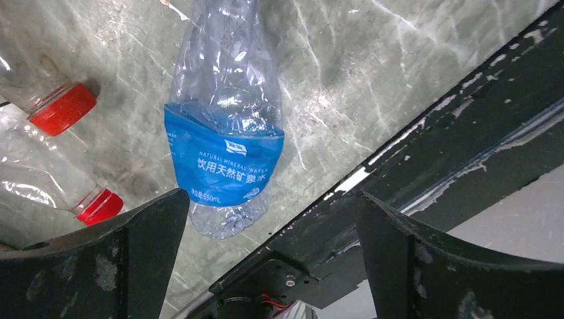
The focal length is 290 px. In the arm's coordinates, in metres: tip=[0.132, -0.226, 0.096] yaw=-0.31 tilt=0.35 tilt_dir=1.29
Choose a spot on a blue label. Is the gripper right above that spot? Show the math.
Blue label: pixel (224, 164)
Spot straight below the gripper: (273, 149)
Gap right in the picture: about -0.031 m
Gap up in the picture: about -0.005 m
Picture right, in the arm's axes = (cos(yaw), sin(yaw)) = (cos(-0.31), sin(-0.31)) = (0.952, -0.305)
Picture up, in the arm's axes = (-sin(yaw), cos(yaw)) = (0.305, 0.952)
Move = gap right * picture right + gap up * picture up = -0.031 * (0.952, -0.305) + (-0.005) * (0.305, 0.952) = (-0.031, 0.005) m
New position = tip + move = (0.132, -0.226) + (-0.031, 0.005) = (0.101, -0.221) m
Distance to move = sqrt((-0.031)^2 + 0.005^2) = 0.031 m
Lined up (within 0.02 m)? 0.031 >= 0.02, so no
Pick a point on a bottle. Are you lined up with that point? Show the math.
Bottle: pixel (224, 106)
Spot straight below the gripper: (273, 149)
Gap right in the picture: about -0.035 m
Gap up in the picture: about 0.023 m
Picture right, in the arm's axes = (cos(yaw), sin(yaw)) = (cos(-0.31), sin(-0.31)) = (0.952, -0.305)
Picture up, in the arm's axes = (-sin(yaw), cos(yaw)) = (0.305, 0.952)
Move = gap right * picture right + gap up * picture up = -0.035 * (0.952, -0.305) + 0.023 * (0.305, 0.952) = (-0.026, 0.033) m
New position = tip + move = (0.132, -0.226) + (-0.026, 0.033) = (0.106, -0.193) m
Distance to move = sqrt((-0.026)^2 + 0.033^2) = 0.042 m
Lined up (within 0.02 m)? 0.042 >= 0.02, so no
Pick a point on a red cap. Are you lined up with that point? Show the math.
Red cap: pixel (65, 111)
Spot straight below the gripper: (273, 149)
Gap right in the picture: about -0.135 m
Gap up in the picture: about 0.023 m
Picture right, in the arm's axes = (cos(yaw), sin(yaw)) = (cos(-0.31), sin(-0.31)) = (0.952, -0.305)
Picture up, in the arm's axes = (-sin(yaw), cos(yaw)) = (0.305, 0.952)
Move = gap right * picture right + gap up * picture up = -0.135 * (0.952, -0.305) + 0.023 * (0.305, 0.952) = (-0.122, 0.063) m
New position = tip + move = (0.132, -0.226) + (-0.122, 0.063) = (0.010, -0.163) m
Distance to move = sqrt((-0.122)^2 + 0.063^2) = 0.137 m
Lined up (within 0.02 m)? 0.137 >= 0.02, so no
